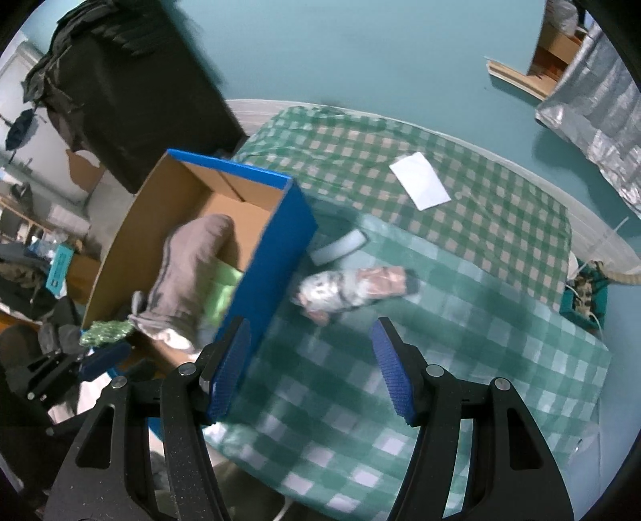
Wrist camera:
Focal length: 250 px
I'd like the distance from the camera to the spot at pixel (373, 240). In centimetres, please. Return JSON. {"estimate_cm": 30.0}
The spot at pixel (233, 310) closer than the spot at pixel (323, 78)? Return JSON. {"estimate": true}
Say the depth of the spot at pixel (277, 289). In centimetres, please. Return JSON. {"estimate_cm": 27.8}
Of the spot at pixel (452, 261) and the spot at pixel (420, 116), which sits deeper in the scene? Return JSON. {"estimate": "spot at pixel (420, 116)"}
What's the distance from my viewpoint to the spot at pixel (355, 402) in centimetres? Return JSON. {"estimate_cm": 24.7}
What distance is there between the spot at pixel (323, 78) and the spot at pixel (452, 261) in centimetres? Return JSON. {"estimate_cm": 68.0}
